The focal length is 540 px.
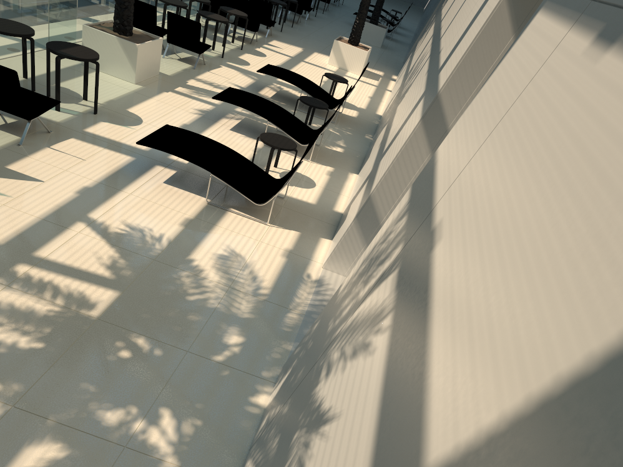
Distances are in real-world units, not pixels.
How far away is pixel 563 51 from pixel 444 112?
10.7 ft

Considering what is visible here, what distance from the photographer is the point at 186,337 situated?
4.72m

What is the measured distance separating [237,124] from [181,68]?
2725 millimetres

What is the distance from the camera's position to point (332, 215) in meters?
7.83

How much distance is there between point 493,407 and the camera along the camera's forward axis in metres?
1.13

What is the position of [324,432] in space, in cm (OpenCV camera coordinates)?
(6, 85, 223)

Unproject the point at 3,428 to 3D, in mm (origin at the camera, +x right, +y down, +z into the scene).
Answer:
(-2036, 1270, 3423)

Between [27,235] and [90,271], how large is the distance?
78 centimetres

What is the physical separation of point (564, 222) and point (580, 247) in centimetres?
16

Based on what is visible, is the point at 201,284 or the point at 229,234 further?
the point at 229,234

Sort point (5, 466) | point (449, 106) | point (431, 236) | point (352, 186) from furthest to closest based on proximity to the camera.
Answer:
point (352, 186) > point (449, 106) > point (5, 466) > point (431, 236)

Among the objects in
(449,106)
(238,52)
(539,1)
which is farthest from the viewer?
(238,52)

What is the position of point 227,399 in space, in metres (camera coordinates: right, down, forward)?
(-0.67, 1.32, 4.20)

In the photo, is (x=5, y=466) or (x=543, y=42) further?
(x=5, y=466)

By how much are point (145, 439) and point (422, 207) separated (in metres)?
2.45

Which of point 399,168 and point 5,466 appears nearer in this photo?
point 5,466

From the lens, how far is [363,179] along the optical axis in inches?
311

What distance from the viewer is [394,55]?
70.8ft

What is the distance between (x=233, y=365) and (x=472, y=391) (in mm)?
3548

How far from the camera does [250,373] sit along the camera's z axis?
4.54 metres

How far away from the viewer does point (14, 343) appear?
4099 mm

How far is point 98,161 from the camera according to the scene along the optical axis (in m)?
7.18

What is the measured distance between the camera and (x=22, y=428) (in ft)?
11.4
